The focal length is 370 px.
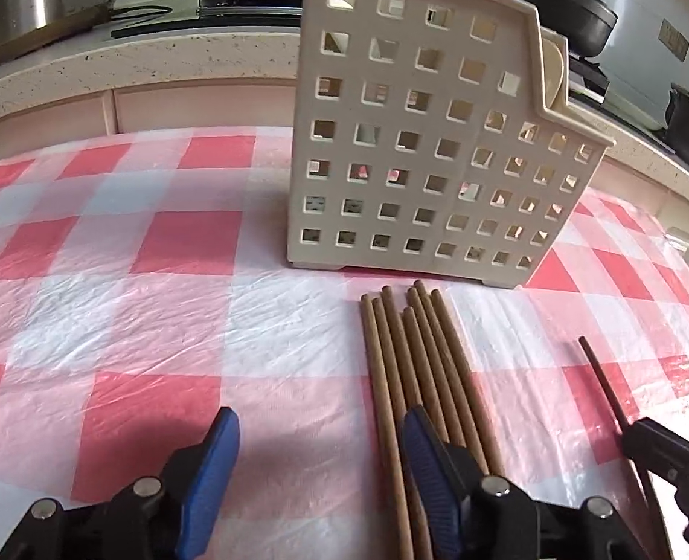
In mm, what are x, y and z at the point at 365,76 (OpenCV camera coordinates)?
(9, -75, 123)

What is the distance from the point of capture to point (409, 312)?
17.7 cm

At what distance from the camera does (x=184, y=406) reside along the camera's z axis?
128 millimetres

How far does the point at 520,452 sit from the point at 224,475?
0.395ft

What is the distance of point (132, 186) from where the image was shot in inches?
9.14

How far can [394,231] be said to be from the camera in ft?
0.58

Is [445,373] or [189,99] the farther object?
[189,99]

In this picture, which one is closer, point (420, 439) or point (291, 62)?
point (420, 439)

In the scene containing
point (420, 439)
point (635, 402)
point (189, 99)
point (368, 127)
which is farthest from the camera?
point (189, 99)

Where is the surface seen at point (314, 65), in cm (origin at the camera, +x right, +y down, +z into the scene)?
(-0.9, -7.8, 11.9)

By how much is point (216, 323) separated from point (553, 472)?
166mm

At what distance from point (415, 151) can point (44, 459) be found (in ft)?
0.64

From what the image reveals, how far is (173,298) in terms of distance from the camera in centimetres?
16.6

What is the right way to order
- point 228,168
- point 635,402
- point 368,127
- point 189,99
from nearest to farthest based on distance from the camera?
point 368,127 → point 635,402 → point 228,168 → point 189,99

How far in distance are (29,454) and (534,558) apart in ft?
0.56

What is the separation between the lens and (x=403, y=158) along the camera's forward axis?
0.15 m

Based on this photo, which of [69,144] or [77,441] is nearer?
[77,441]

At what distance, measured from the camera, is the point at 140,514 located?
0.06 m

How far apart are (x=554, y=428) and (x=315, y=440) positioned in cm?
11.3

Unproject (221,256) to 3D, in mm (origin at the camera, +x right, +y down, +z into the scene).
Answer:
(-65, -13, 191)

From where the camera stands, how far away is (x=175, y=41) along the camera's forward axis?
0.760 ft

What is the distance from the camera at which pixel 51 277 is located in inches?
6.37

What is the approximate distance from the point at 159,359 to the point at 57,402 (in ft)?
0.17
